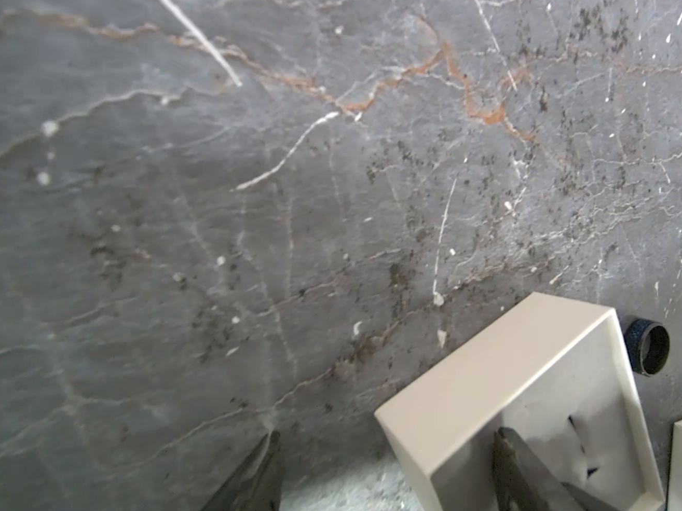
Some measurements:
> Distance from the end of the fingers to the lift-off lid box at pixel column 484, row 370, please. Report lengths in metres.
0.035
